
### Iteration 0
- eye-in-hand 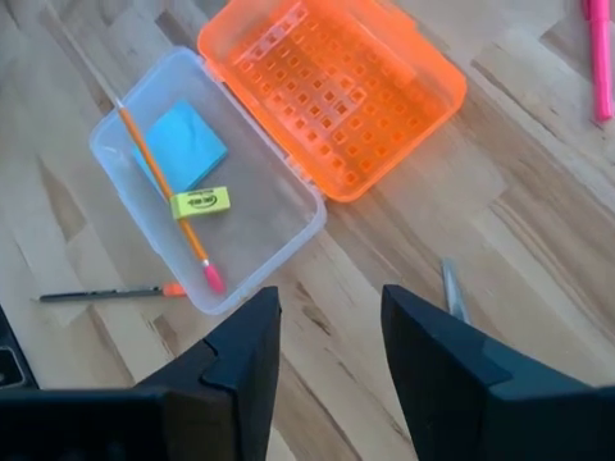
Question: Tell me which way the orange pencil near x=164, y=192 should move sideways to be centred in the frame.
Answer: right

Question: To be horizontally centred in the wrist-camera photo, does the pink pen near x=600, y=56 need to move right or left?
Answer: left

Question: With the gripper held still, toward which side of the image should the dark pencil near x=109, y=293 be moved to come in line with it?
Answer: right

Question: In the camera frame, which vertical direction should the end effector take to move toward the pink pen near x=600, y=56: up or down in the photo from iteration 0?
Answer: up


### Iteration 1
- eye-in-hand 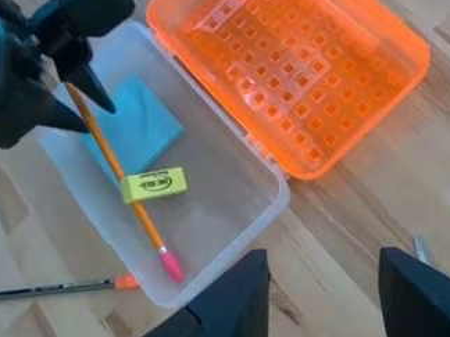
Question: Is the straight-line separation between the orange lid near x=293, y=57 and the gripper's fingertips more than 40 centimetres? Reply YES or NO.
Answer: NO

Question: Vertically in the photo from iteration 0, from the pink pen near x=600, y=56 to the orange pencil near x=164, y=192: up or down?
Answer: down

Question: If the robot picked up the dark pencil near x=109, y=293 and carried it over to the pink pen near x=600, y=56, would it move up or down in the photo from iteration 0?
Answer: up

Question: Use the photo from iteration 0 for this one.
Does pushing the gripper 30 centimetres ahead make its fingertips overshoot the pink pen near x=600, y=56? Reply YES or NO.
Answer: YES

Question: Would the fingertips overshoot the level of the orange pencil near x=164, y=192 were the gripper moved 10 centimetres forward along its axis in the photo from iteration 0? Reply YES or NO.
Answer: NO

